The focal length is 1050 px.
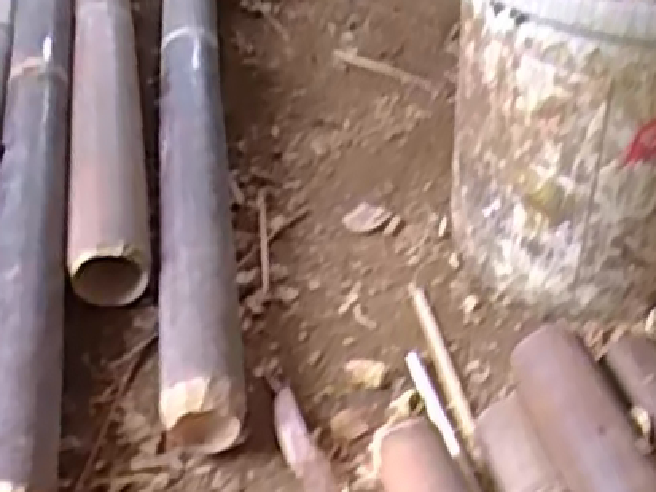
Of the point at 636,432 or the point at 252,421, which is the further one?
the point at 252,421

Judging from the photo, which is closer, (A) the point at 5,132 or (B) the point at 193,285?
(B) the point at 193,285

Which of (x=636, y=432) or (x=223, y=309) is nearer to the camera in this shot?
(x=636, y=432)

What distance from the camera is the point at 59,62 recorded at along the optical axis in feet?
3.570

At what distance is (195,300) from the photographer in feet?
2.800

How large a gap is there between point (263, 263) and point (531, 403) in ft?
1.087

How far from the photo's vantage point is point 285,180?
1.117 metres

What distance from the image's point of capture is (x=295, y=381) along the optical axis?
862 millimetres

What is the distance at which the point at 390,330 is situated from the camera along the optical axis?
36.16 inches

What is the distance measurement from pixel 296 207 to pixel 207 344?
270mm

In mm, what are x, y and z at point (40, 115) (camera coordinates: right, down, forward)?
(-294, -134, 1101)

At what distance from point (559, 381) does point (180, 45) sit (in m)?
0.631

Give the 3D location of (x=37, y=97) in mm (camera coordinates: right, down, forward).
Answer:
(-296, -152, 1096)

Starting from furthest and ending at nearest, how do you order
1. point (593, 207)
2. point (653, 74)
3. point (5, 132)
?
point (5, 132) → point (593, 207) → point (653, 74)

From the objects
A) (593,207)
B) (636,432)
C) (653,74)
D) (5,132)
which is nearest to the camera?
(636,432)

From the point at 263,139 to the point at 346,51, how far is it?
25.0 centimetres

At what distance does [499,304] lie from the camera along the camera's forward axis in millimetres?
946

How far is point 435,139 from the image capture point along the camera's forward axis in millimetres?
1180

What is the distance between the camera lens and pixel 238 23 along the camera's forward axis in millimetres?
1351

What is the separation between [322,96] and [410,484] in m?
0.631

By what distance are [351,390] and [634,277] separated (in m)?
0.269

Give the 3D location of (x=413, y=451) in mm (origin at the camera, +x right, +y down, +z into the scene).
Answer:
(60, 144, 734)

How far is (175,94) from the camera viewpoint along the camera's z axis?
1089 mm
